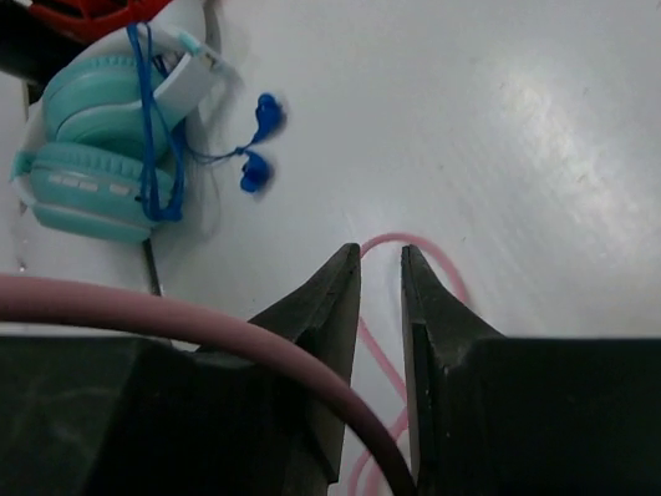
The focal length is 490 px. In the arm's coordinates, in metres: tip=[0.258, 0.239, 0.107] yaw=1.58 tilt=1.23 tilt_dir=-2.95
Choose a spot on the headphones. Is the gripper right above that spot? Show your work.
Headphones: at (79, 172)
Spot straight below the gripper: (476, 289)
Error right in the picture ≈ -0.216 m
Error up in the picture ≈ 0.070 m
Picture right, in the arm's axes = (cos(yaw), sin(yaw)) = (cos(1.58), sin(1.58)) = (-0.009, 1.000)
Picture up, in the arm's axes = (-sin(yaw), cos(yaw)) = (-1.000, -0.009)
Move = error right · picture right + error up · picture up = -0.216 · (-0.009, 1.000) + 0.070 · (-1.000, -0.009) = (-0.068, -0.217) m
Goal = tip + move = (0.258, 0.239) + (-0.068, -0.217) = (0.190, 0.022) m
Distance to move = √((-0.068)² + (-0.217)²) = 0.227 m
Lined up (within 0.02 m)? 0.227 ≥ 0.02, so no
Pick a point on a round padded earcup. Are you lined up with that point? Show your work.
Round padded earcup: at (92, 97)
Spot straight below the gripper: (476, 289)
Error right in the picture ≈ -0.222 m
Error up in the picture ≈ 0.122 m
Picture right, in the arm's axes = (cos(yaw), sin(yaw)) = (cos(1.58), sin(1.58)) = (-0.009, 1.000)
Picture up, in the arm's axes = (-sin(yaw), cos(yaw)) = (-1.000, -0.009)
Move = error right · picture right + error up · picture up = -0.222 · (-0.009, 1.000) + 0.122 · (-1.000, -0.009) = (-0.120, -0.223) m
Goal = tip + move = (0.258, 0.239) + (-0.120, -0.223) = (0.138, 0.016) m
Distance to move = √((-0.120)² + (-0.223)²) = 0.253 m
Lined up (within 0.02 m)? 0.253 ≥ 0.02, so no
